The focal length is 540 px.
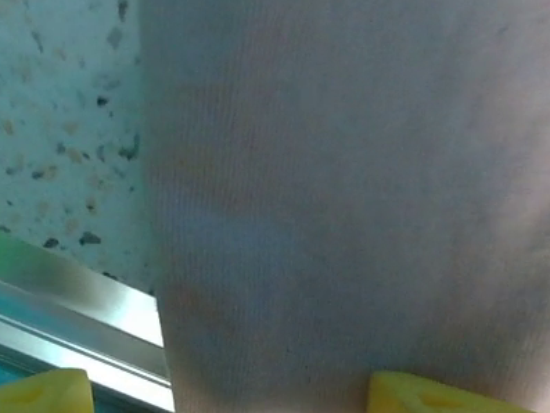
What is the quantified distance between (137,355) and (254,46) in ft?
0.238

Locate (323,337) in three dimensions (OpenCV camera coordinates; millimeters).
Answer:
(8, 21, 90)

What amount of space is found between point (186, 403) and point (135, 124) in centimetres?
5.0

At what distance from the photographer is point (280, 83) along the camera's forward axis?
7.2cm

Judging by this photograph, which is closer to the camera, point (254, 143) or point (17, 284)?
point (254, 143)

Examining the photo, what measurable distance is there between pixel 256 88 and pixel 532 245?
0.159ft

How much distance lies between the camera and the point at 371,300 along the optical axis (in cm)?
8.8

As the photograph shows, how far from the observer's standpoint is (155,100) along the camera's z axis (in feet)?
0.236

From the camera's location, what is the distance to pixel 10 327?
108mm

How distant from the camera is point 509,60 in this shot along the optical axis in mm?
73

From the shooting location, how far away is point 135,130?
0.242ft

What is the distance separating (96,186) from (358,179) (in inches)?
1.50

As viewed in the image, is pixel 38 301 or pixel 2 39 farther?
pixel 38 301

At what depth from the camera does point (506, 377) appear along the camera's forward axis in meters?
0.096

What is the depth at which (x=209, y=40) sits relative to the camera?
69mm

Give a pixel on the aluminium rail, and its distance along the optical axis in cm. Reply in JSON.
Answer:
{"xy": [54, 283], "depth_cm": 10.3}

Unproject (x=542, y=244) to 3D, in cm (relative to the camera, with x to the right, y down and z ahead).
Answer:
(4.0, 0.6, 8.5)
